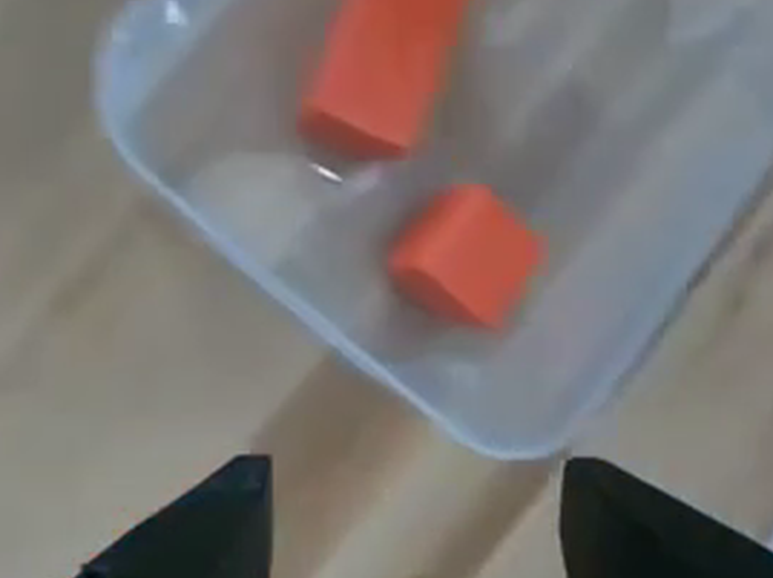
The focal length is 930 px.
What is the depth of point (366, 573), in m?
0.294
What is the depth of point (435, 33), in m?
0.254
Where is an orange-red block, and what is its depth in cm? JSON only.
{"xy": [395, 27], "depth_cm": 25.1}
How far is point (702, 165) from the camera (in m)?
0.323
